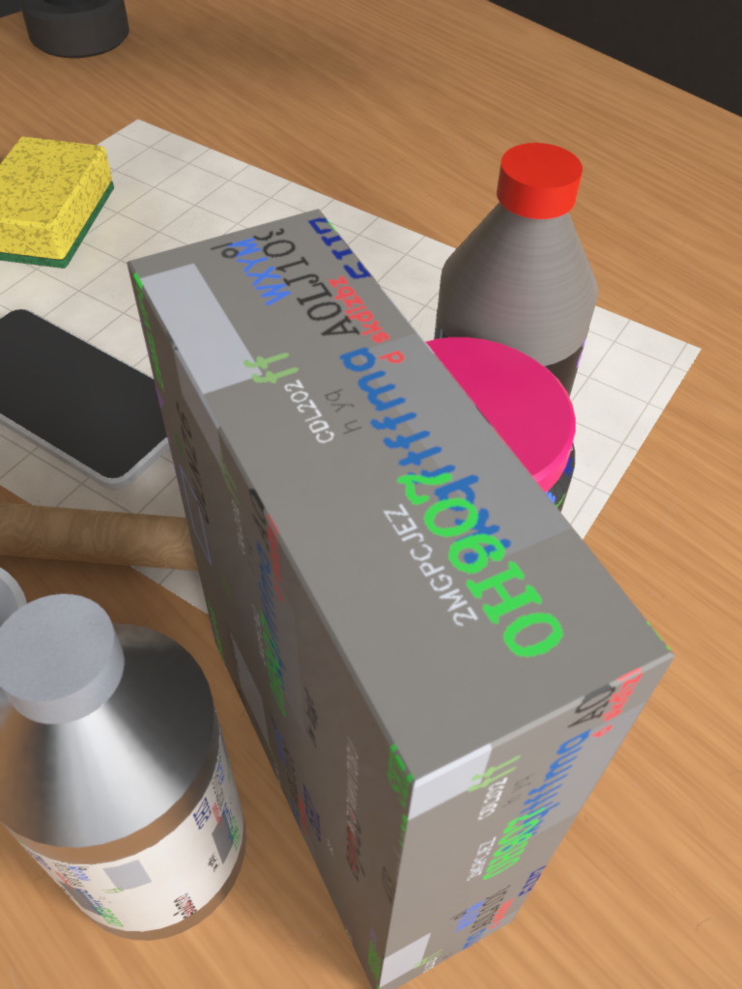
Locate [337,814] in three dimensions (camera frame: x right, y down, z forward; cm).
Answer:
(-0.9, 8.7, 24.4)

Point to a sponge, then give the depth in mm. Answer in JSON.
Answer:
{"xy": [50, 199], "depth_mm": 554}

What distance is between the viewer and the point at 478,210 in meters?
0.61

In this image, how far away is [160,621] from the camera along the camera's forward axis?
409 mm

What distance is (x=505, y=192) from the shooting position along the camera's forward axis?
1.081ft

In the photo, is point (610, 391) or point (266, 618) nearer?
point (266, 618)

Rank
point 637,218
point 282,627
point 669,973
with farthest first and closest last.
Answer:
point 637,218 > point 669,973 > point 282,627

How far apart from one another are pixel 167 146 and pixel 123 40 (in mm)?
163

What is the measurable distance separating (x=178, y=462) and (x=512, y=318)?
14.4 centimetres

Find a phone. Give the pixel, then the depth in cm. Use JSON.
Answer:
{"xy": [78, 401], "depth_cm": 48.1}

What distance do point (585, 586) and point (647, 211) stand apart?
512 millimetres

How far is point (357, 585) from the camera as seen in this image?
0.18 m

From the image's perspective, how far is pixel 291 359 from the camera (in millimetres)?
215

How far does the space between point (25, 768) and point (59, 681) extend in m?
0.04

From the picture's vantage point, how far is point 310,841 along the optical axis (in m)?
0.33

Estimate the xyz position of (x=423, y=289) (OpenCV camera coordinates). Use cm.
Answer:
(3.3, -12.9, 55.9)

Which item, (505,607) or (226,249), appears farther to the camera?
(226,249)

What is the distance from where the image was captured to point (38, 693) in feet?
0.70

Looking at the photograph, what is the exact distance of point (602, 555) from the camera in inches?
17.22
